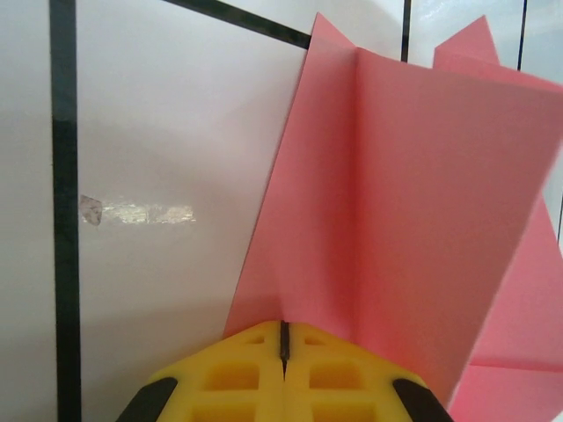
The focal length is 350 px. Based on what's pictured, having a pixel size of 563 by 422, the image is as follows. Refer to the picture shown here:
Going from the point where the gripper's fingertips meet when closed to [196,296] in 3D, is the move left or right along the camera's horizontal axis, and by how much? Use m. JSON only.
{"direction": "left", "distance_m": 0.021}

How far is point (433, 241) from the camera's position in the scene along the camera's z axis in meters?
0.083

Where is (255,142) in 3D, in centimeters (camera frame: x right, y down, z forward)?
(-0.6, -1.7, 8.6)

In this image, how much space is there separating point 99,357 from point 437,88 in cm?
9.1

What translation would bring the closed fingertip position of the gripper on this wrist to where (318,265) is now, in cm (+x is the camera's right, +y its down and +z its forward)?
(1.0, -1.9, 0.8)

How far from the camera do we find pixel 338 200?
0.342 feet

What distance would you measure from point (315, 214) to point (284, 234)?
0.46 inches

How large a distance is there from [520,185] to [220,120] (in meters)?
0.063

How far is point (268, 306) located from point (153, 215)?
40 mm

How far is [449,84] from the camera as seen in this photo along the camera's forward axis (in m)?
0.073

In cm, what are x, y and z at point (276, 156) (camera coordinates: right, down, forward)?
(-0.1, -1.5, 9.0)

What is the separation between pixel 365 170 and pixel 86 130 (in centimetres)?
7.1

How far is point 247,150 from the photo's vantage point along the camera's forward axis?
8.5 cm

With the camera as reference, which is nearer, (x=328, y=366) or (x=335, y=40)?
(x=328, y=366)

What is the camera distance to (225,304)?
8.5cm

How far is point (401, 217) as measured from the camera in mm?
90

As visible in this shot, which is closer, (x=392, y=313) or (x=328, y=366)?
(x=328, y=366)

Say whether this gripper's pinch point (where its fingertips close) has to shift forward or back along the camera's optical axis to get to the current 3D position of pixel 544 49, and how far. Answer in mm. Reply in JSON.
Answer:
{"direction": "forward", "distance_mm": 102}

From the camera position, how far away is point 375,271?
4.02 inches

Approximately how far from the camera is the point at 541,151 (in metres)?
0.061

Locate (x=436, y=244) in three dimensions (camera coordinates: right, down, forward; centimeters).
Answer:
(3.7, 0.8, 8.2)

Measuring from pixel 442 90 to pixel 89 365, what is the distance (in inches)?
3.64

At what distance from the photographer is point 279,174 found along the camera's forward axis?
0.299 ft

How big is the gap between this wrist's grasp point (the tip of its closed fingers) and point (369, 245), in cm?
3.6

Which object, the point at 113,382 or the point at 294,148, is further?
the point at 294,148
